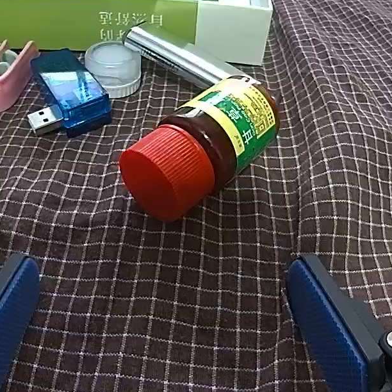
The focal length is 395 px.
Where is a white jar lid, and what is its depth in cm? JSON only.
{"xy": [115, 65], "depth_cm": 17.7}
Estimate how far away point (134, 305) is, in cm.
11.1
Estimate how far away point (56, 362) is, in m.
0.098
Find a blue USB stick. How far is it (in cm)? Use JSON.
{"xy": [70, 94], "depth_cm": 16.4}
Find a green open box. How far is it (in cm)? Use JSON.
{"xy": [35, 17], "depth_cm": 19.6}
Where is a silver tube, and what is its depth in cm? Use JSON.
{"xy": [189, 58], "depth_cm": 17.7}
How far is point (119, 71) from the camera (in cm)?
17.8
